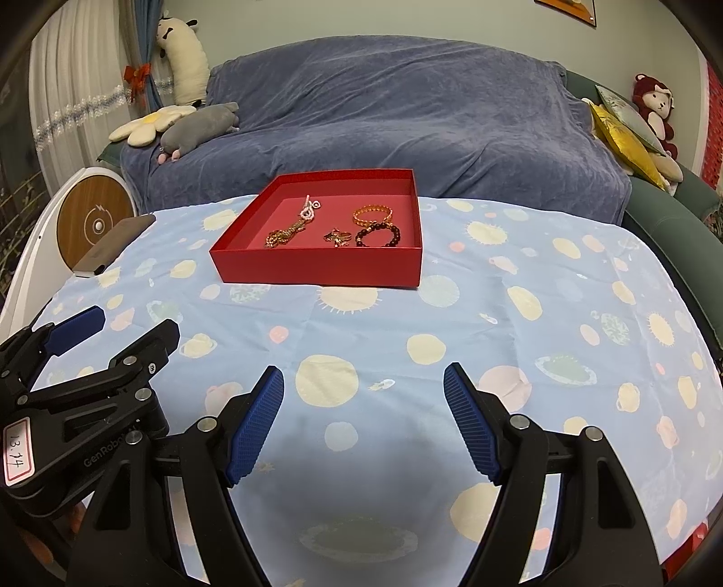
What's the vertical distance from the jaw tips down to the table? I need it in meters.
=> about 0.087 metres
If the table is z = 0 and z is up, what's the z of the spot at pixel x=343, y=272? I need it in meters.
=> about 0.020 metres
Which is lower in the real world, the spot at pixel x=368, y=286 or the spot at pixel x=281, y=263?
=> the spot at pixel x=368, y=286
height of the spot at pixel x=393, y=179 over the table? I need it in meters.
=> about 0.032 metres
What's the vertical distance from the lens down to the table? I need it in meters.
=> about 0.204 metres
